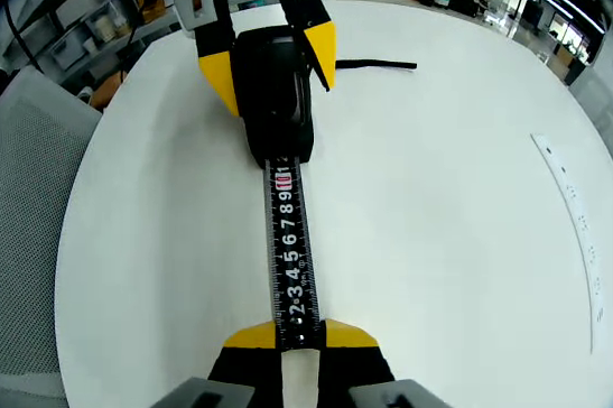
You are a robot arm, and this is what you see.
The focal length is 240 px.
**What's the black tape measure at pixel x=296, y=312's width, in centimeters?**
Around 2.3 centimeters

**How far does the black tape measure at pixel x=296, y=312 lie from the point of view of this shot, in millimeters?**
Around 116 millimeters

